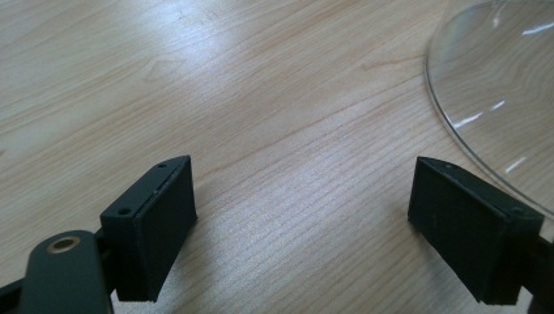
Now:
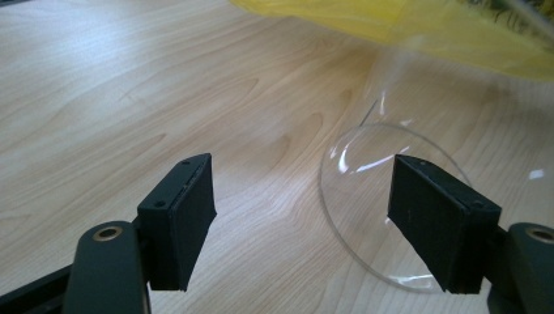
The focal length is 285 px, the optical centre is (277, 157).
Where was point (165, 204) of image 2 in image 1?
on the gripper
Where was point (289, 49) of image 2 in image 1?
out of view
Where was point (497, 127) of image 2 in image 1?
out of view
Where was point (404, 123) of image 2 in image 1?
out of view
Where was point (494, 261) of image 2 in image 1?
on the gripper
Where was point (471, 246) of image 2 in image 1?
on the gripper
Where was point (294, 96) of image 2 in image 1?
out of view
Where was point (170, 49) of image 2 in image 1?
out of view
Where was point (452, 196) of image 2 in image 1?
on the gripper
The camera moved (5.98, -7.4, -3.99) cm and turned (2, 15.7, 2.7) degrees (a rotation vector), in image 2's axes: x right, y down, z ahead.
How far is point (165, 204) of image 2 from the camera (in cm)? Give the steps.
In image 1: it moves with the camera, so can't triangulate
Depth ≈ 6.8 cm
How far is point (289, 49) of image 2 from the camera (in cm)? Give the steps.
In image 1: out of view, so can't triangulate
Depth ≈ 29.3 cm
